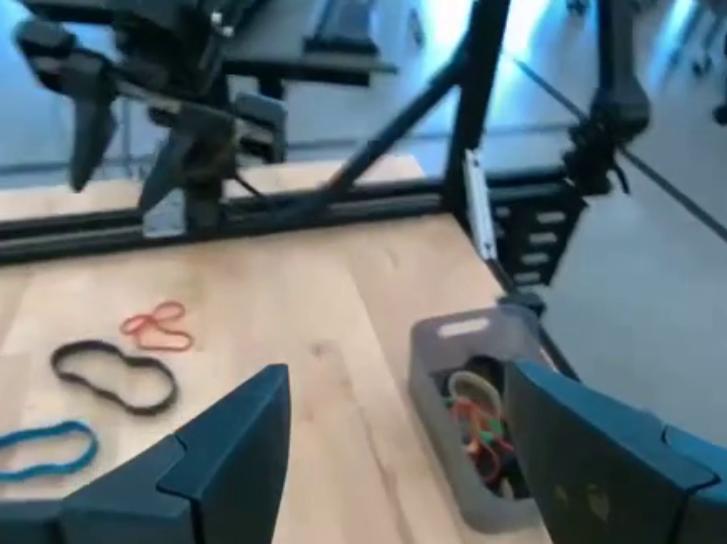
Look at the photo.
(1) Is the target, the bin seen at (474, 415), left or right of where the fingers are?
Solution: right
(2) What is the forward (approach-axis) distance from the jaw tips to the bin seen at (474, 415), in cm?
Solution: 34.0
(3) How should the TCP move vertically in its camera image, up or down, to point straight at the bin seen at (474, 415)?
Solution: down
